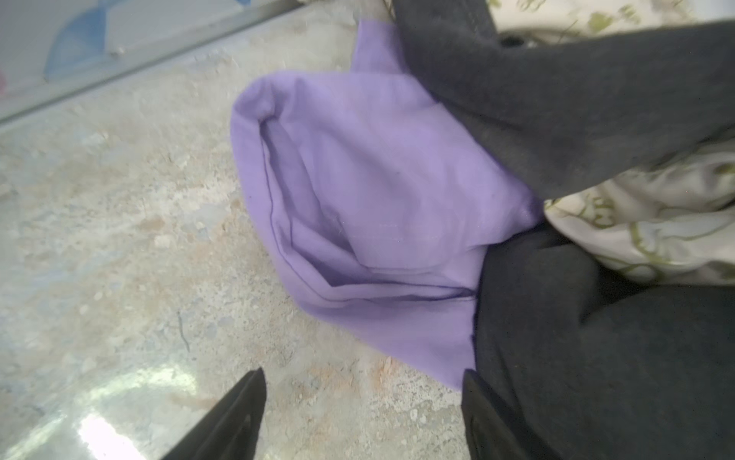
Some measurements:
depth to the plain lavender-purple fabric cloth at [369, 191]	13.6 cm.
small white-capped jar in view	No.
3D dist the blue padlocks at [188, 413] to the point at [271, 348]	Not in the image.
